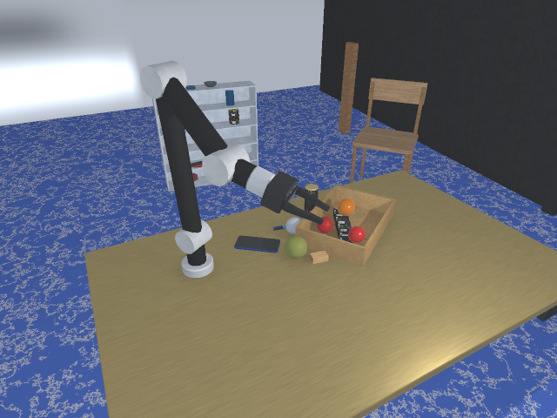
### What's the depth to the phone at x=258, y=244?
1.39 m

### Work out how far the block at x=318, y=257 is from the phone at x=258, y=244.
0.23 m

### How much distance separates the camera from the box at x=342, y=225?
1.43 m

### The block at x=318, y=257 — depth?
1.30 m

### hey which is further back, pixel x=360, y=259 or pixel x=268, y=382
Pixel x=360, y=259

